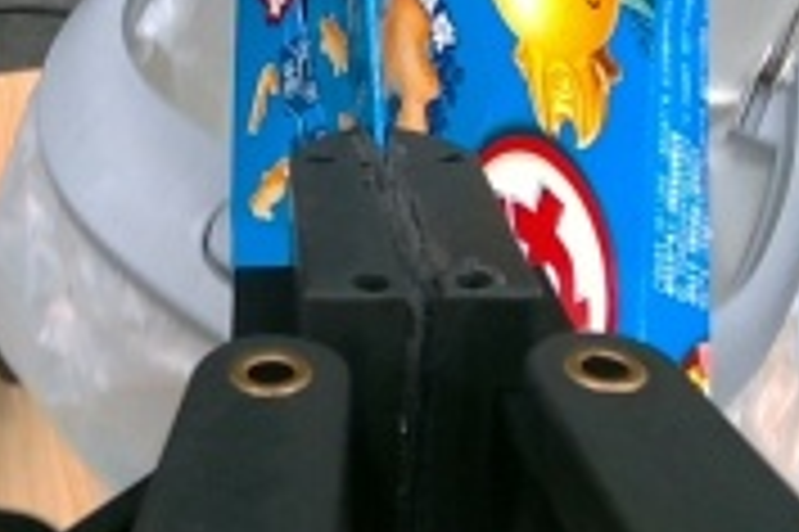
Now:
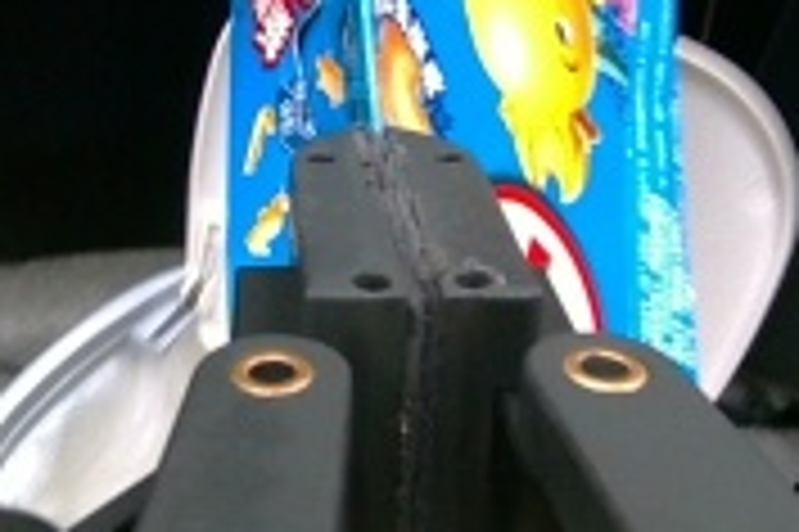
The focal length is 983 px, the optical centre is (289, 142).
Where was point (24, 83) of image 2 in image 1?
out of view
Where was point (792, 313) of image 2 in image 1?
out of view
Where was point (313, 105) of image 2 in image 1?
moved
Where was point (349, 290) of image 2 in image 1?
on the gripper
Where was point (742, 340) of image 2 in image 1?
out of view
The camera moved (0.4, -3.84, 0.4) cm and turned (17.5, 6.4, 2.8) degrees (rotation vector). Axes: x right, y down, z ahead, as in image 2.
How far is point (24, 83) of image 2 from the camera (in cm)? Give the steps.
Same point in image 1: out of view, so can't triangulate
Depth by eye ≈ 141.7 cm
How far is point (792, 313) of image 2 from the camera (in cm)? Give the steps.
Same point in image 1: out of view, so can't triangulate
Depth by eye ≈ 165.8 cm
